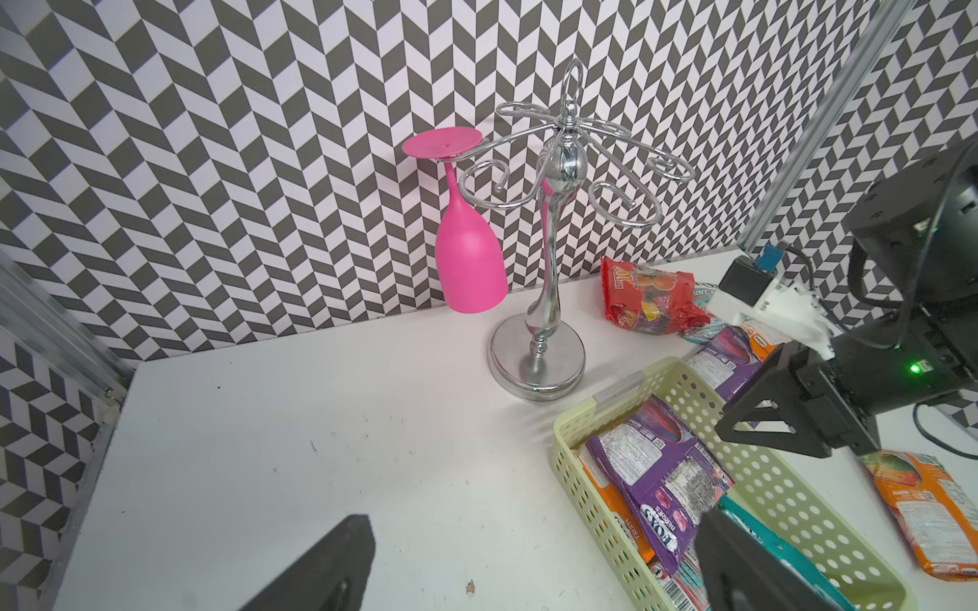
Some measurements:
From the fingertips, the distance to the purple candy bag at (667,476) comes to 340 millimetres.
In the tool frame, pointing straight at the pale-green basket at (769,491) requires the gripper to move down.
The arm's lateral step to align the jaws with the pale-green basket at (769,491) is 273 millimetres to the right.
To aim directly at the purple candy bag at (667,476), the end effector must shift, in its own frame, down.
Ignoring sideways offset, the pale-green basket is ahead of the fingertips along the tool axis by 197 millimetres.
